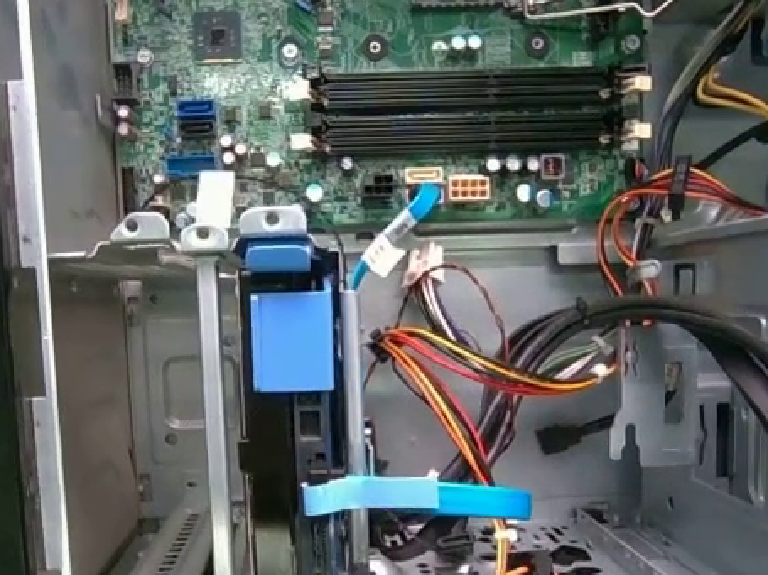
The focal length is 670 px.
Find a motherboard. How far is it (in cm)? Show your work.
Location: (345, 76)
Endpoints: (117, 89), (643, 89)
Apparent size = 643 - 117 = 526 px
Physical size ≈ 23.3 cm
Depth = focal length * physical size / apparent size = 670 * 23.3 / 526 = 29.7 cm
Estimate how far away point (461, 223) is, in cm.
31.8
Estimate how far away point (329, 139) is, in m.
0.300
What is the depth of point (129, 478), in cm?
30.9
